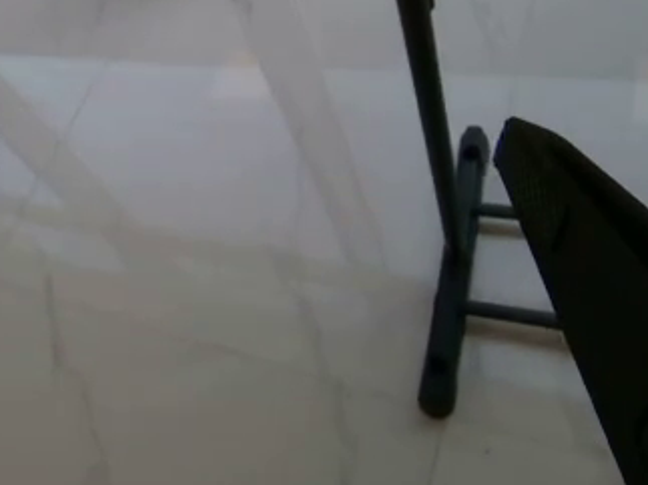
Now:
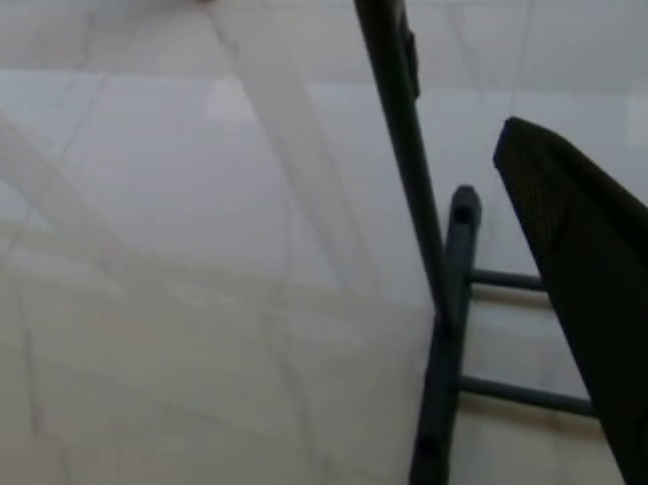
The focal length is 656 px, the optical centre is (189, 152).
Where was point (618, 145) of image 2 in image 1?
[624, 88]
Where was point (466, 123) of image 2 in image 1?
[474, 71]
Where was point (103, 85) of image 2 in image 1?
[117, 44]
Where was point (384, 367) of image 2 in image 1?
[394, 299]
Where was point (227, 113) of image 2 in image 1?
[240, 67]
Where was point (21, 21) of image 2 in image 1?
out of view
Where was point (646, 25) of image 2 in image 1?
out of view
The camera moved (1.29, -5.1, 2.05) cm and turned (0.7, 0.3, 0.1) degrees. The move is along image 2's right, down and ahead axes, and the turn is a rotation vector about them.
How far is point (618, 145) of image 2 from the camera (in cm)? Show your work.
Same point in image 1: (624, 88)
Lens distortion: small
Without the rotation = (624, 88) rotated by (-0.7, -0.3, -0.1) degrees = (618, 96)
Parallax in y = 96 - 145 = -49 px
Pixels from centre = 96 - 152 = -56 px
Depth = (focal length * move down - pixels from centre * move ahead) / parallax = (656 * (-5.1) - (-56) * 2.05) / (-49) = (-3345.6 - (-114.8)) / (-49) = -3230.8 / (-49) = 65.9 cm
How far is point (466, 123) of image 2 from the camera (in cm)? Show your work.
Same point in image 1: (474, 71)
Lens distortion: small
Without the rotation = (474, 71) rotated by (-0.7, -0.3, -0.1) degrees = (469, 79)
Parallax in y = 79 - 123 = -44 px
Pixels from centre = 79 - 152 = -73 px
Depth = (focal length * move down - pixels from centre * move ahead) / parallax = (656 * (-5.1) - (-73) * 2.05) / (-44) = (-3345.6 - (-149.65)) / (-44) = -3195.95 / (-44) = 72.6 cm
